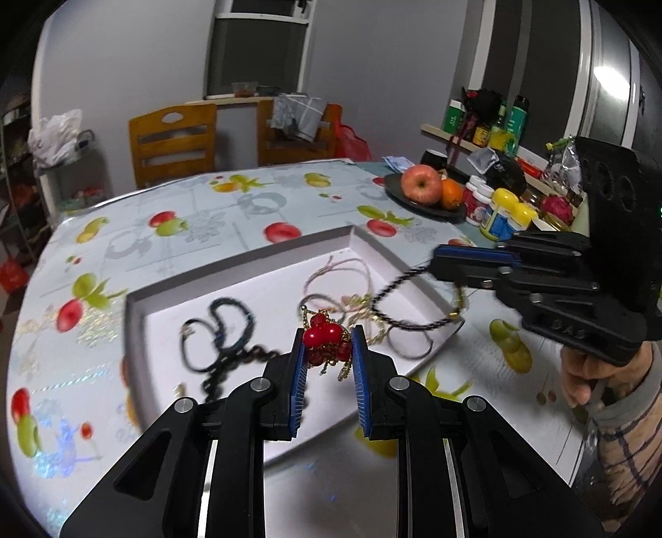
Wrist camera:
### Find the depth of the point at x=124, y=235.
31.6 cm, roughly.

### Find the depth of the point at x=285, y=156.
114.4 cm, roughly.

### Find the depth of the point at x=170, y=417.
5.8 cm, roughly.

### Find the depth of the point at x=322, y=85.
113.1 cm, roughly.

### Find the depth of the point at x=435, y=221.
49.0 cm, roughly.

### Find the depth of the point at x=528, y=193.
60.4 cm, roughly.

